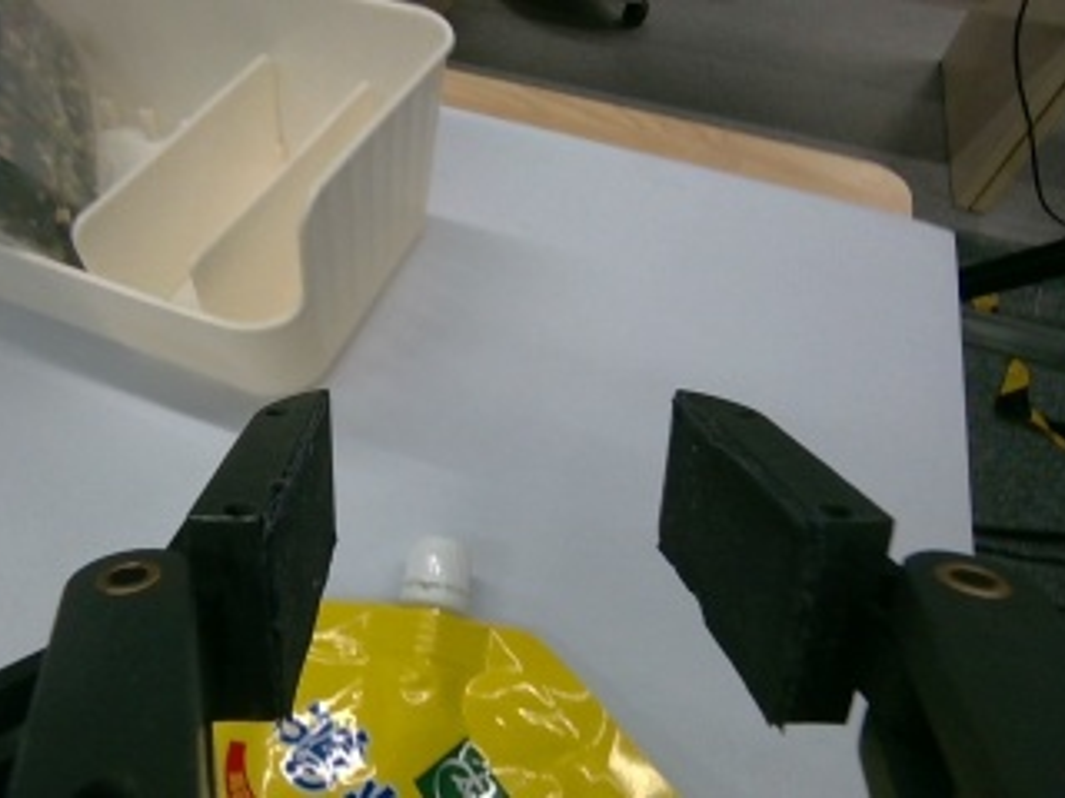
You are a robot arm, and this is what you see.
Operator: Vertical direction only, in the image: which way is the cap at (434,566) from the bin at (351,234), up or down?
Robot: Down.
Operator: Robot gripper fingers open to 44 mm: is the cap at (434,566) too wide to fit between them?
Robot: No.
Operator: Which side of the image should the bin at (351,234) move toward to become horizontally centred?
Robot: Right.
